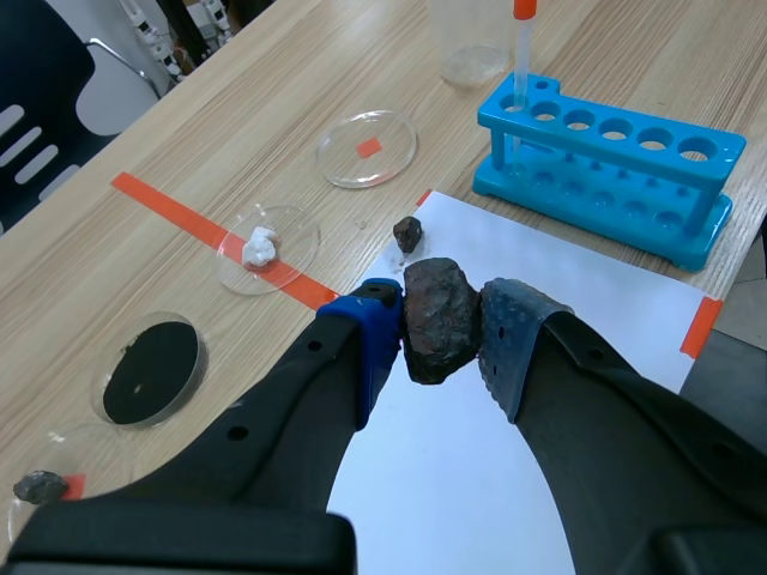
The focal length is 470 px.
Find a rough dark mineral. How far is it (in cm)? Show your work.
Pixel: (444, 318)
Edge pixels: (442, 258), (442, 381)
Apparent size = 381 - 258 = 123 px
True size: about 3.7 cm
Depth = focal length * true size / apparent size = 470 * 3.7 / 123 = 14.1 cm
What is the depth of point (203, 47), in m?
1.798
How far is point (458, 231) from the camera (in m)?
0.354
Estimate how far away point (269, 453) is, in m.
0.073
